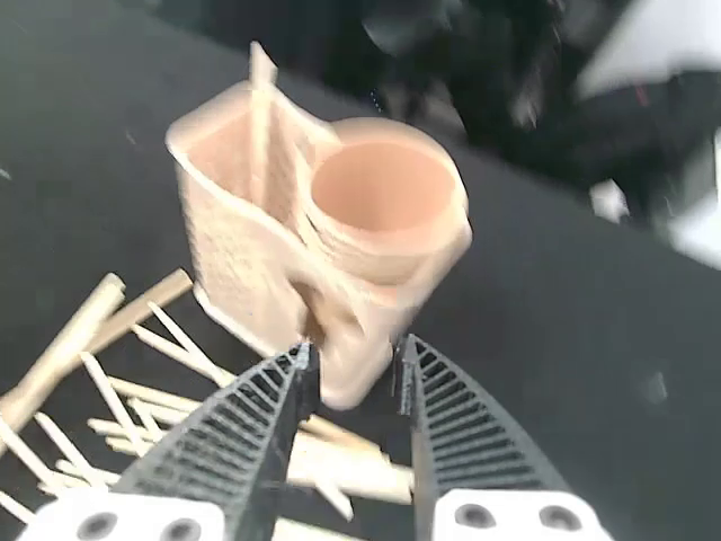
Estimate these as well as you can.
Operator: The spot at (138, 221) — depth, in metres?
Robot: 0.394 metres
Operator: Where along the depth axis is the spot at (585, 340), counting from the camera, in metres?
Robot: 0.401 metres
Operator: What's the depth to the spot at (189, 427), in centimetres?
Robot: 9.5 centimetres
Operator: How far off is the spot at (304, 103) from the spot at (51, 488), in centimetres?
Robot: 39.4 centimetres
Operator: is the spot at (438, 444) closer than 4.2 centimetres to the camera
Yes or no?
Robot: No
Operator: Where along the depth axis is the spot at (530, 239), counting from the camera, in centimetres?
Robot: 44.1 centimetres
